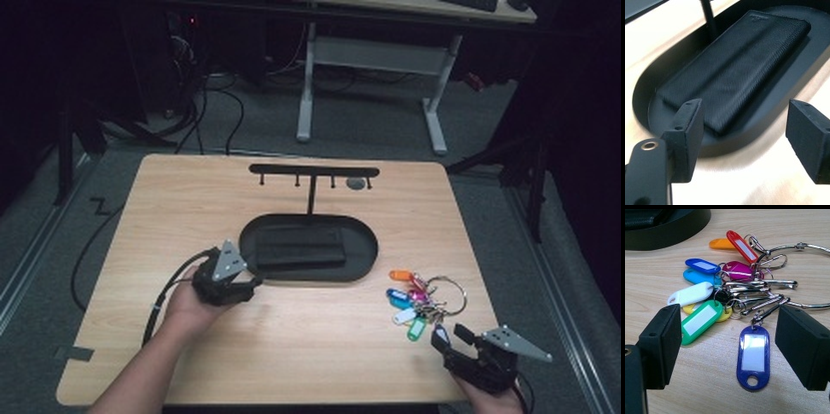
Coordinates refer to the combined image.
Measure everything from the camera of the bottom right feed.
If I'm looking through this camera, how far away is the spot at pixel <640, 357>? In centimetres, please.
The spot at pixel <640, 357> is at a depth of 6.4 cm.
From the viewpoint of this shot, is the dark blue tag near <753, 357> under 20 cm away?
Yes
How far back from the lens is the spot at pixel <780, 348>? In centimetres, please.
Looking through the camera, the spot at pixel <780, 348> is about 9.8 cm away.
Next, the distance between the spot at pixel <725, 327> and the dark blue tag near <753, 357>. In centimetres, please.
The vector from the spot at pixel <725, 327> to the dark blue tag near <753, 357> has a length of 3.5 cm.
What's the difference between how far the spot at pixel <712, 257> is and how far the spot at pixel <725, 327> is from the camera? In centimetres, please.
Compared with the spot at pixel <725, 327>, the spot at pixel <712, 257> is farther from the lens by 6.5 cm.
